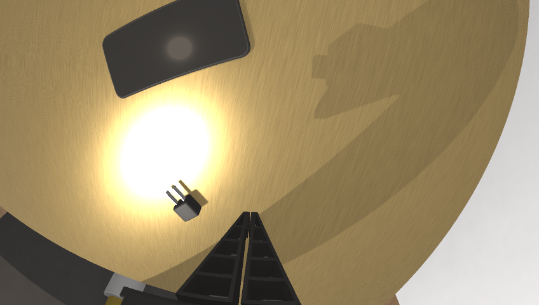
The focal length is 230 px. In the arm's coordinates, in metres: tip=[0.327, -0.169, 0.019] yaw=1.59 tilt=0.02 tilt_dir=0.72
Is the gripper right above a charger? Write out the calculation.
Charger: at (184, 205)
Where the gripper would land: (257, 156)
Gap right in the image ≈ -0.077 m
Gap up in the image ≈ -0.055 m
Image right, in the arm's axes = (cos(yaw), sin(yaw)) = (cos(1.59), sin(1.59)) = (-0.019, 1.000)
Image up, in the arm's axes = (-sin(yaw), cos(yaw)) = (-1.000, -0.019)
Move = gap right × image right + gap up × image up = -0.077 × (-0.019, 1.000) + (-0.055) × (-1.000, -0.019) = (0.056, -0.076) m
New position = tip + move = (0.327, -0.169) + (0.056, -0.076) = (0.383, -0.245) m
Distance to move = √(0.056² + (-0.076)²) = 0.094 m
Lined up (within 0.02 m)? 0.094 ≥ 0.02, so no
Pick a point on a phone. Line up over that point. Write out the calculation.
Phone: at (175, 43)
Where the gripper would land: (257, 156)
Gap right in the image ≈ -0.074 m
Gap up in the image ≈ 0.108 m
Image right, in the arm's axes = (cos(yaw), sin(yaw)) = (cos(1.59), sin(1.59)) = (-0.019, 1.000)
Image up, in the arm's axes = (-sin(yaw), cos(yaw)) = (-1.000, -0.019)
Move = gap right × image right + gap up × image up = -0.074 × (-0.019, 1.000) + 0.108 × (-1.000, -0.019) = (-0.107, -0.076) m
New position = tip + move = (0.327, -0.169) + (-0.107, -0.076) = (0.220, -0.245) m
Distance to move = √((-0.107)² + (-0.076)²) = 0.131 m
Lined up already (within 0.02 m)? 0.131 ≥ 0.02, so no
